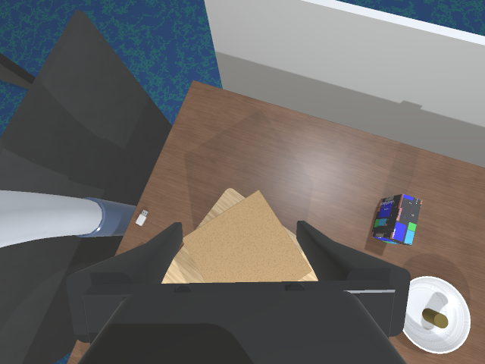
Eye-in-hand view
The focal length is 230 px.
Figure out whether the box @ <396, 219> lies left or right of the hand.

right

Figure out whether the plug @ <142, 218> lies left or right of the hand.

left

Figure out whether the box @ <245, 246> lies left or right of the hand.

right

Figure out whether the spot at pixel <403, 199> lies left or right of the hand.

right

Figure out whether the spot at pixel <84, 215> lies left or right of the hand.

left

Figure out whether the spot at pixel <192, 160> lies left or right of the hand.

left

